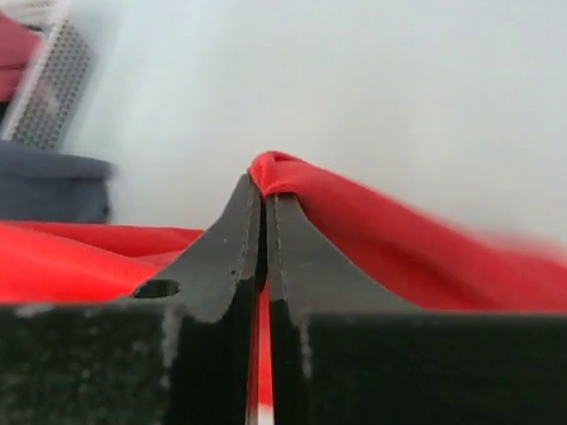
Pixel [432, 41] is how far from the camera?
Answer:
20 inches
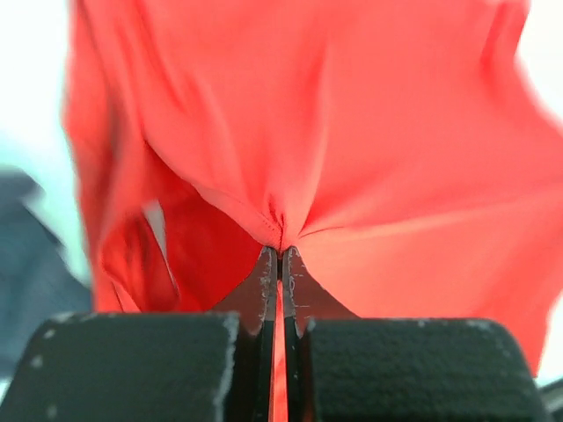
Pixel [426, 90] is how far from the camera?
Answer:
14 inches
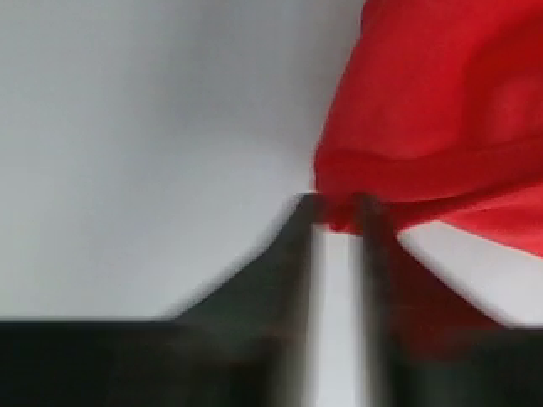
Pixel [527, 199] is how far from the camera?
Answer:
6 inches
